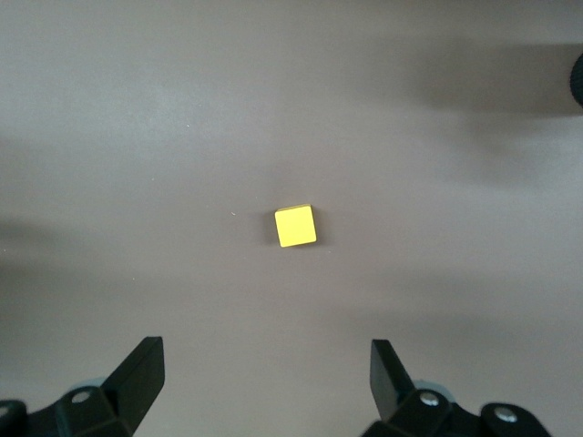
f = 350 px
Question: Gripper needs to go left or right to reach the yellow block?
Answer: That's right.

Question: How far must the jaws travel forward to reach the level of the yellow block?
Answer: Around 0.318 m forward.

